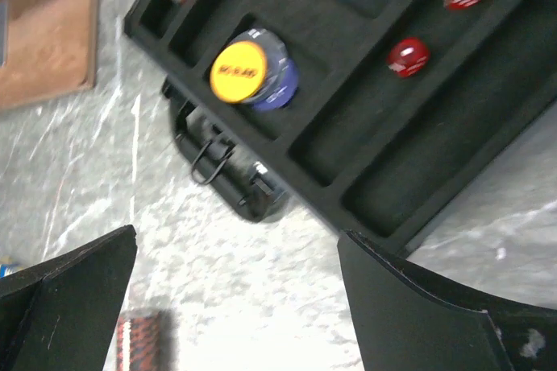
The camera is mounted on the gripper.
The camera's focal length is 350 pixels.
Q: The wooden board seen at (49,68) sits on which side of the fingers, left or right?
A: left
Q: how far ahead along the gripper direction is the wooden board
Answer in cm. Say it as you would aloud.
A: thirty-three centimetres
